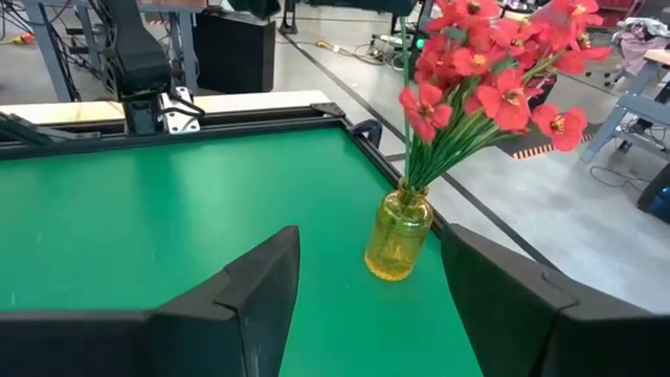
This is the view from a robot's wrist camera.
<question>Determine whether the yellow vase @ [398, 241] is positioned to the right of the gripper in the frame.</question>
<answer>yes</answer>
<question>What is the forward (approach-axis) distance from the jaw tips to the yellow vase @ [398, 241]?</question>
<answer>9.8 inches</answer>
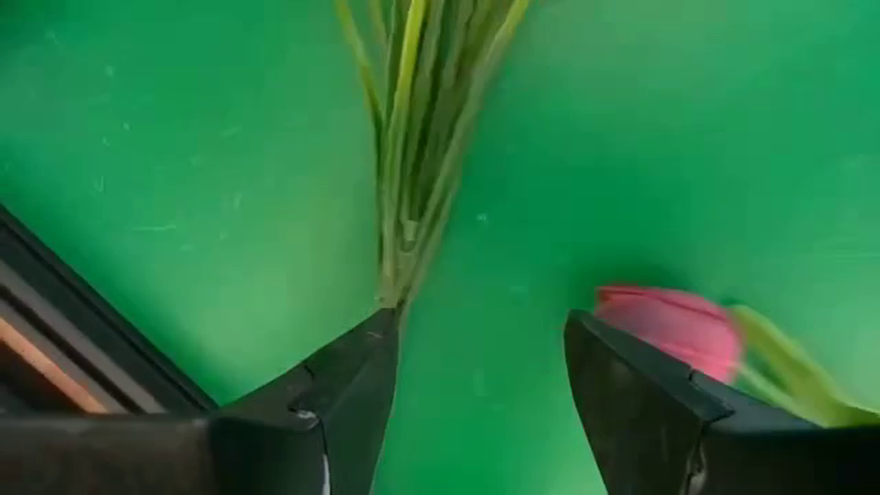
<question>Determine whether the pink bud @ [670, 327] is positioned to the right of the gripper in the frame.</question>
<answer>yes</answer>
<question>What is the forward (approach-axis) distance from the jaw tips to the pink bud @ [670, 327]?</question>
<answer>0.7 inches</answer>
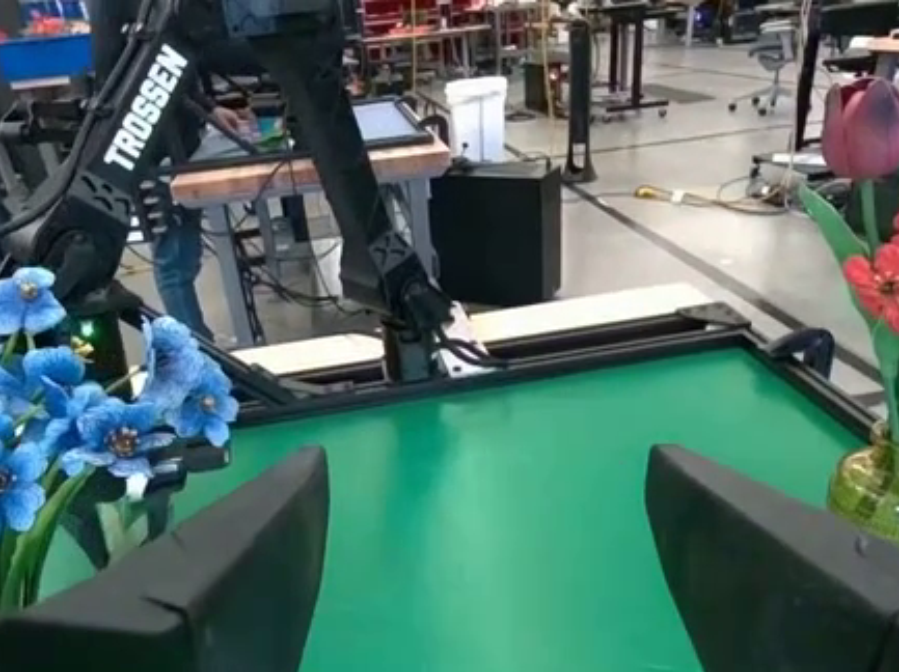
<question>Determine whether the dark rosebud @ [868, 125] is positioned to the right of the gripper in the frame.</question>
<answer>yes</answer>
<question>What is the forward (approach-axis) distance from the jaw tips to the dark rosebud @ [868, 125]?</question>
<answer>8.5 inches</answer>
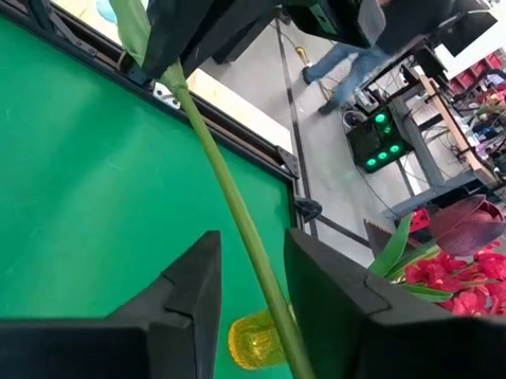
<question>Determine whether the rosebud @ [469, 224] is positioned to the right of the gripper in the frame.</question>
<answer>yes</answer>
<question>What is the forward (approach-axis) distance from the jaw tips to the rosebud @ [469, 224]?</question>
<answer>4.2 inches</answer>
